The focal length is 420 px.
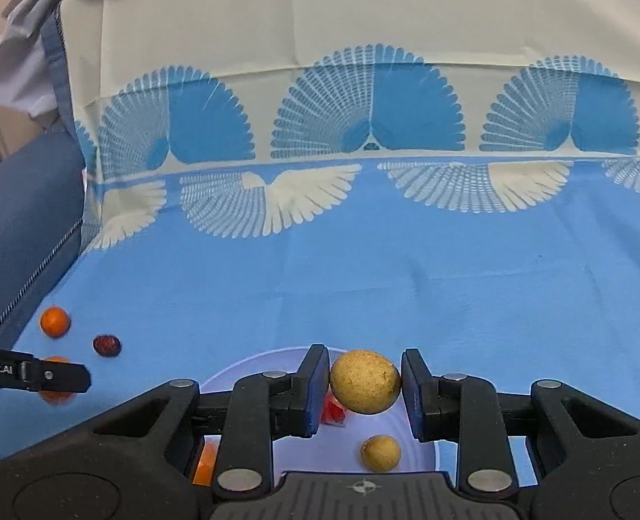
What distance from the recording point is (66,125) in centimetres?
61.9

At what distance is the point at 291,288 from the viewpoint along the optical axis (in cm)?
44.0

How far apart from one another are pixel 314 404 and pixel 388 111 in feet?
1.76

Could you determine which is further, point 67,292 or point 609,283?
point 67,292

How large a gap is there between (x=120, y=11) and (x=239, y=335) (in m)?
0.54

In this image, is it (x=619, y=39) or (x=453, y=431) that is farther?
(x=619, y=39)

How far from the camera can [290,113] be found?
0.59 m

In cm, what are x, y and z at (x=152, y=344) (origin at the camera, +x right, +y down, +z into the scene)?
(-17.5, 8.7, 41.1)

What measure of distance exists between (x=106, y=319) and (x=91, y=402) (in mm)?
122

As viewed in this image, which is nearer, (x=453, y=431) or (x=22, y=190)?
(x=453, y=431)

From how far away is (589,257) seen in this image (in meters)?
0.38

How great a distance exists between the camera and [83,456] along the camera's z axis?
0.06m

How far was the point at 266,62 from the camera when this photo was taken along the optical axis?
1.823 ft

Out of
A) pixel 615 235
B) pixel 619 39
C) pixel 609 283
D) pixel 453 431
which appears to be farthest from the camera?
pixel 619 39

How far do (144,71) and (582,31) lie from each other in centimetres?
66.2

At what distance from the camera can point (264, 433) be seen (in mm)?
74

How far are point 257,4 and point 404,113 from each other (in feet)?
0.88

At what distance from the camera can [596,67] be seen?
48.7 cm

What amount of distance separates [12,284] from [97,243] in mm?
175

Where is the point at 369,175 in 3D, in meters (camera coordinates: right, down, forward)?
(0.067, -0.118, 0.580)

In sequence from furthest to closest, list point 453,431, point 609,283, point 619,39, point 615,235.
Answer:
point 619,39, point 615,235, point 609,283, point 453,431

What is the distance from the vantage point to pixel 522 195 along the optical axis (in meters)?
0.49

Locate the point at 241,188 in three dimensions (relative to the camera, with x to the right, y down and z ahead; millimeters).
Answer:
(-118, -105, 618)
